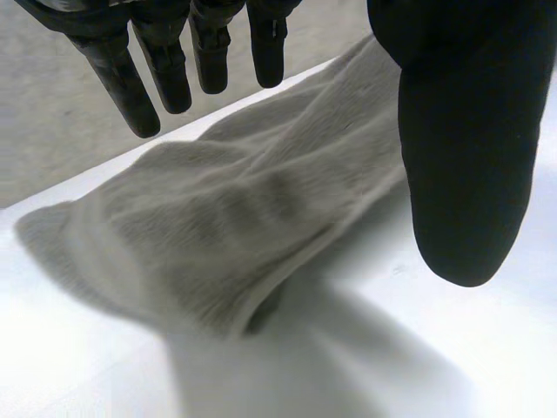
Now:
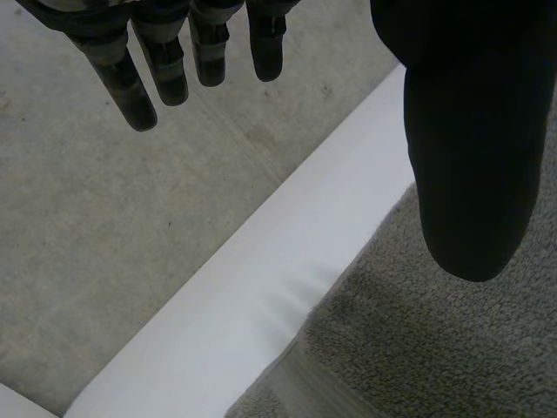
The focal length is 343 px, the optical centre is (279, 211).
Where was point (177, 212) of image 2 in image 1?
[80, 105]
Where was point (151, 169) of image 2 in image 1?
[62, 48]
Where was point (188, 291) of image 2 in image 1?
[66, 186]
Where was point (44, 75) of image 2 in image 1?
out of view
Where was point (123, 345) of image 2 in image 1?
out of view
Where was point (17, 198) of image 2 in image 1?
out of view
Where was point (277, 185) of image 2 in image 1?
[194, 118]
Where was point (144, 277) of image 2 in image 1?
[21, 157]
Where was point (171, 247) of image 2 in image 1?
[62, 138]
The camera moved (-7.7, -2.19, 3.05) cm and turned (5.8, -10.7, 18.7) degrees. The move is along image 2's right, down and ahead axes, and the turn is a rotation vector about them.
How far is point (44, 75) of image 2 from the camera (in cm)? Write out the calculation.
Match in image 1: out of view, so can't triangulate
Depth by eye: about 53.5 cm
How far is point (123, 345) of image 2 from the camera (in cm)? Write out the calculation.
Match in image 1: out of view, so can't triangulate
Depth by eye: about 60.8 cm
